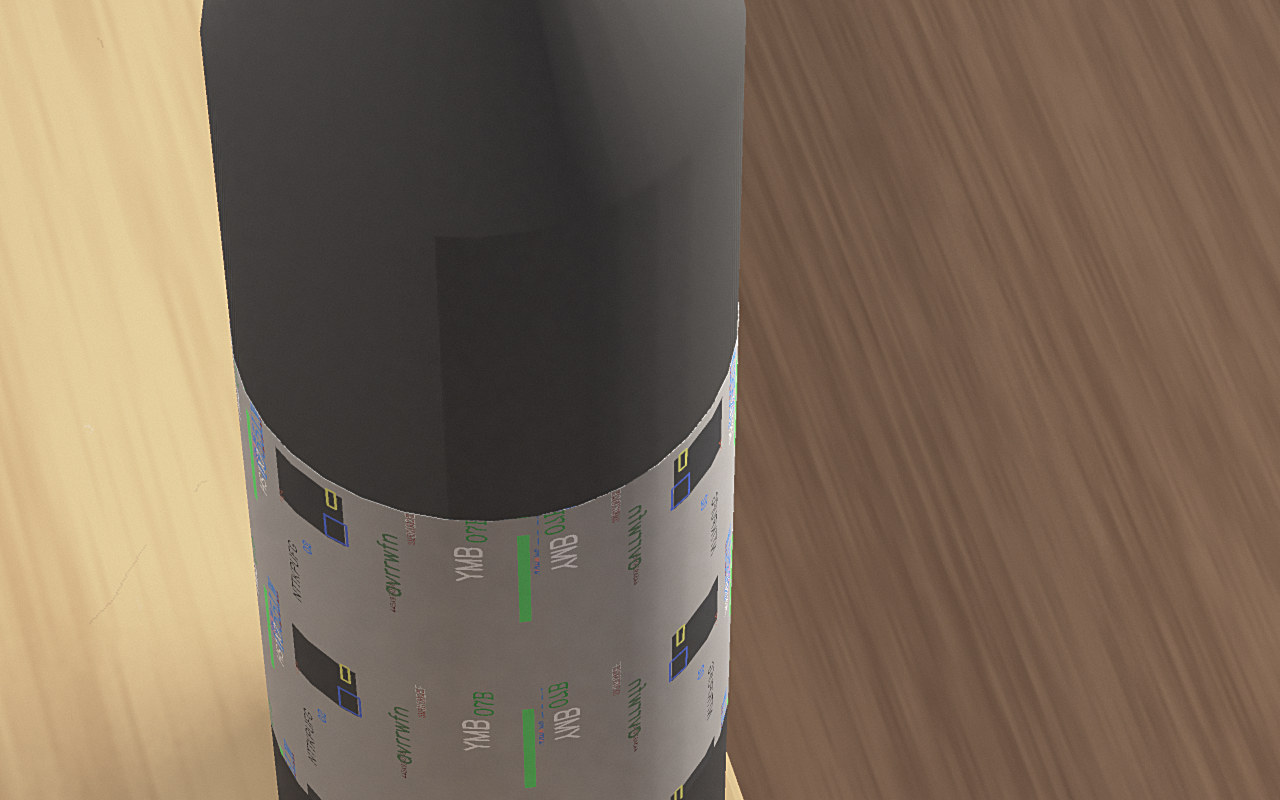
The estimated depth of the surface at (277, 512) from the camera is 90.9 cm.
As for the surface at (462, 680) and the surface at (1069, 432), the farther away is the surface at (1069, 432).
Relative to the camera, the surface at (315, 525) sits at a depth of 89.8 cm.
